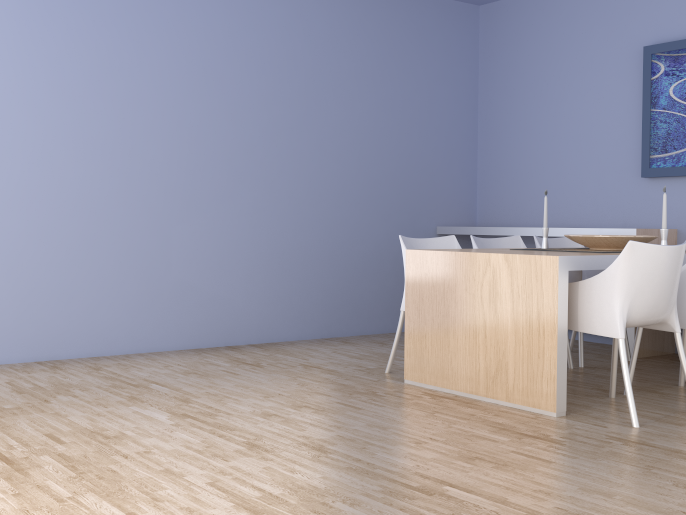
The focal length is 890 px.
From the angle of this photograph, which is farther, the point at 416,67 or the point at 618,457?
the point at 416,67

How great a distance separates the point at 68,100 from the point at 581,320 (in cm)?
327

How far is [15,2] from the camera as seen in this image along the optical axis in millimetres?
5106

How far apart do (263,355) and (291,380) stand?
0.92 metres

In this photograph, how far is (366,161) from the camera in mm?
6802

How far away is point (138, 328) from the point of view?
18.6 ft

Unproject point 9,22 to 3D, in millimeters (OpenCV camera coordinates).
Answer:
(-1964, -1385, 5090)

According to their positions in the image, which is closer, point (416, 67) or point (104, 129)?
point (104, 129)

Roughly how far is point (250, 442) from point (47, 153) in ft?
8.80

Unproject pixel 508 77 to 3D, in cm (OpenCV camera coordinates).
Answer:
(134, -146, 727)

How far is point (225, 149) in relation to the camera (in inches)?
237

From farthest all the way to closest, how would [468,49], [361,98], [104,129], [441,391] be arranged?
[468,49] → [361,98] → [104,129] → [441,391]

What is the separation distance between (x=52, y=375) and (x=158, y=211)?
138cm

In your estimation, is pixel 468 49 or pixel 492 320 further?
pixel 468 49

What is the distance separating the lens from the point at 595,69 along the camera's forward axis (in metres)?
6.62

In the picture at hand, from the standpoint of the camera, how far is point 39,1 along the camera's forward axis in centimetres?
519

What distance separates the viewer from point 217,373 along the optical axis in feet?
16.4

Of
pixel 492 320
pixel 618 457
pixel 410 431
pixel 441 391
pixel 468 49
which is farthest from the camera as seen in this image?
pixel 468 49

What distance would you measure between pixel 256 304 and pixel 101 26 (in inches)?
84.3

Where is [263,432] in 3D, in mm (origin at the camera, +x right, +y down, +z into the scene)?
(-324, 711, 3604)

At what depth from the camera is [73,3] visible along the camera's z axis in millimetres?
5324

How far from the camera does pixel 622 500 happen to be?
2.83 m

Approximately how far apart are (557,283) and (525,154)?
10.9ft
